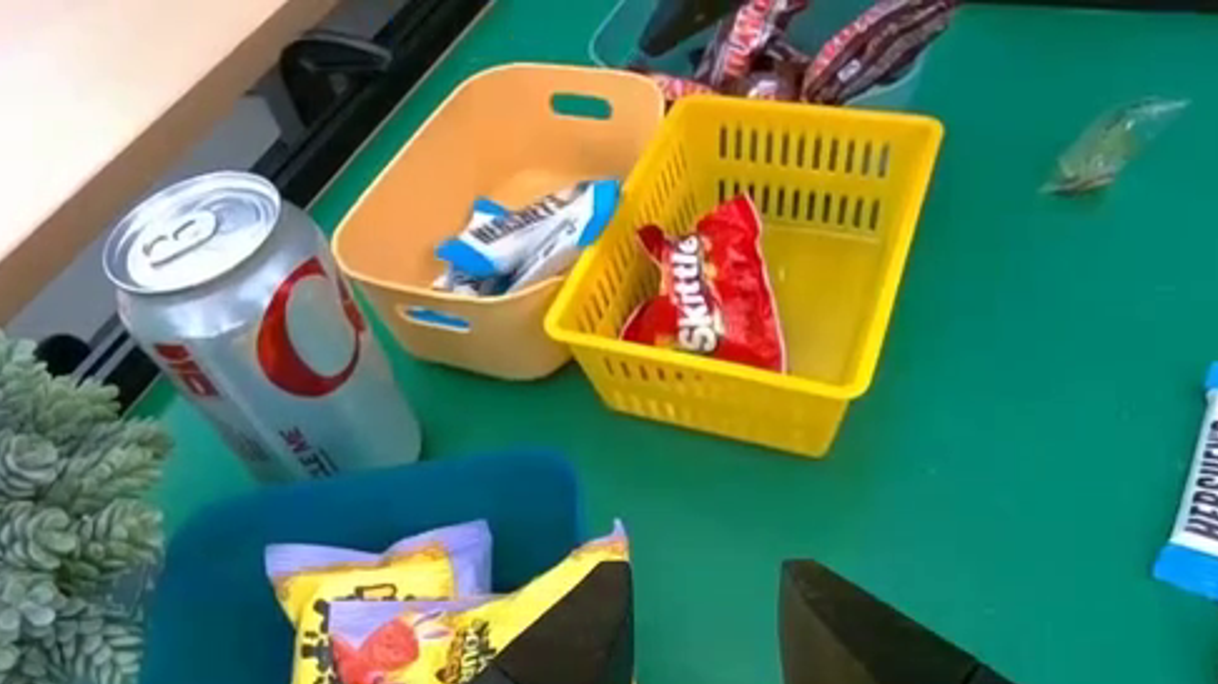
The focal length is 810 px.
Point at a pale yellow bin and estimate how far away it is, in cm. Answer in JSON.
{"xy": [540, 126], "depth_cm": 40.5}
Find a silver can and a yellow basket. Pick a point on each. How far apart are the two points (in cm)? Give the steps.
Silver can: pixel (239, 314), depth ≈ 23.3 cm
Yellow basket: pixel (830, 164), depth ≈ 35.1 cm
Difference across the image ≈ 22.2 cm
Depth difference = 35.1 − 23.3 = 11.8 cm
Straight-line distance = √(difference across the image² + depth difference²) = √(22.2² + 11.8²) = 25.1 cm
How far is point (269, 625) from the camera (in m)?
0.27
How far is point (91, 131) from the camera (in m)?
0.48
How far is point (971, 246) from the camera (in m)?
0.36
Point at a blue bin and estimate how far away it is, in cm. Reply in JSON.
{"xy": [219, 655], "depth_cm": 24.7}
